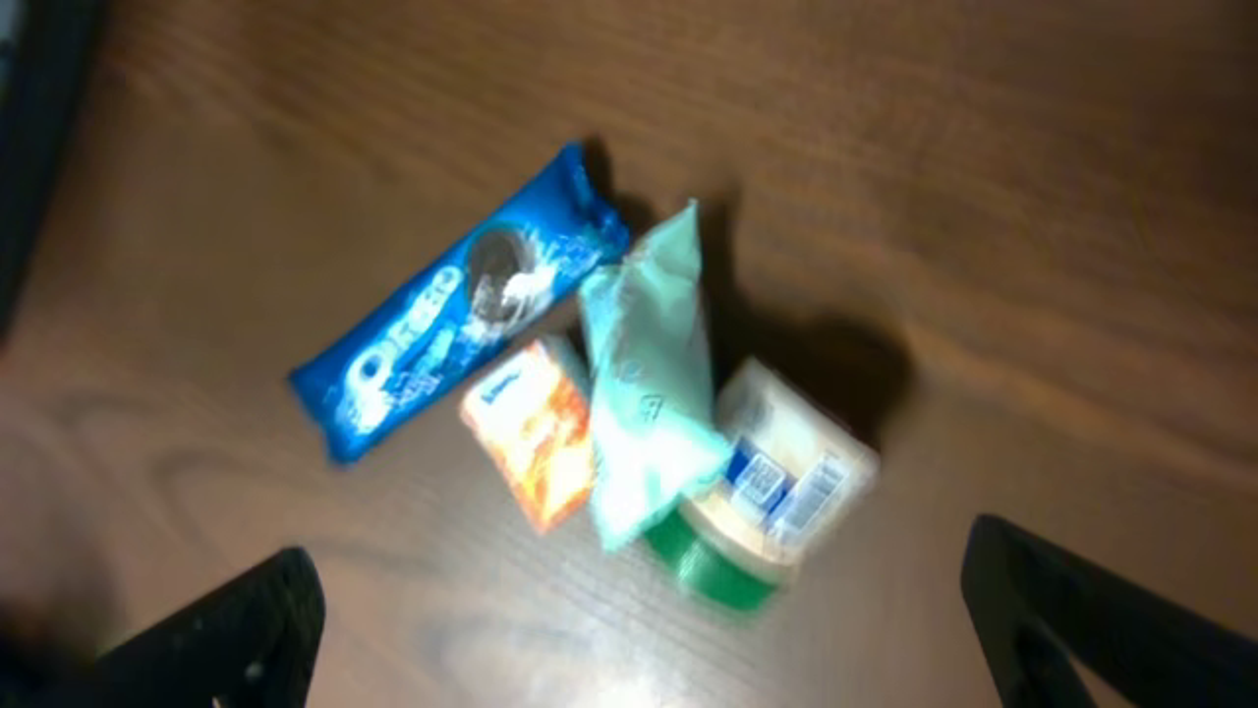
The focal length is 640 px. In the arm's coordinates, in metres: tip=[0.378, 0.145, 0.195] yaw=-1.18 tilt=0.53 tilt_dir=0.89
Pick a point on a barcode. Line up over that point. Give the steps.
Barcode: pixel (818, 484)
Spot straight below the gripper: (728, 464)
Error right in the image ≈ 0.031 m
Error up in the image ≈ -0.007 m
Image right, in the arm's axes = (cos(yaw), sin(yaw)) = (cos(-1.18), sin(-1.18)) = (0.381, -0.925)
Image up, in the arm's axes = (-sin(yaw), cos(yaw)) = (0.925, 0.381)
Move = error right · image right + error up · image up = 0.031 · (0.381, -0.925) + (-0.007) · (0.925, 0.381) = (0.005, -0.031) m
New position = tip + move = (0.378, 0.145) + (0.005, -0.031) = (0.383, 0.114) m
Length of the move = √(0.005² + (-0.031)²) = 0.031 m
Lined up already (within 0.02 m)? 0.031 ≥ 0.02, so no
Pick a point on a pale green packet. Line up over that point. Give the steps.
Pale green packet: pixel (661, 449)
Spot straight below the gripper: (728, 464)
Error right in the image ≈ -0.023 m
Error up in the image ≈ 0.004 m
Image right, in the arm's axes = (cos(yaw), sin(yaw)) = (cos(-1.18), sin(-1.18)) = (0.381, -0.925)
Image up, in the arm's axes = (-sin(yaw), cos(yaw)) = (0.925, 0.381)
Move = error right · image right + error up · image up = -0.023 · (0.381, -0.925) + 0.004 · (0.925, 0.381) = (-0.005, 0.023) m
New position = tip + move = (0.378, 0.145) + (-0.005, 0.023) = (0.373, 0.168) m
Length of the move = √((-0.005)² + 0.023²) = 0.024 m
Lined up already (within 0.02 m)? 0.024 ≥ 0.02, so no
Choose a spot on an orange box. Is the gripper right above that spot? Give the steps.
Orange box: pixel (525, 404)
Spot straight below the gripper: (728, 464)
Error right in the image ≈ -0.097 m
Error up in the image ≈ 0.016 m
Image right, in the arm's axes = (cos(yaw), sin(yaw)) = (cos(-1.18), sin(-1.18)) = (0.381, -0.925)
Image up, in the arm's axes = (-sin(yaw), cos(yaw)) = (0.925, 0.381)
Move = error right · image right + error up · image up = -0.097 · (0.381, -0.925) + 0.016 · (0.925, 0.381) = (-0.022, 0.096) m
New position = tip + move = (0.378, 0.145) + (-0.022, 0.096) = (0.356, 0.241) m
Length of the move = √((-0.022)² + 0.096²) = 0.098 m
Lined up (within 0.02 m)? 0.098 ≥ 0.02, so no
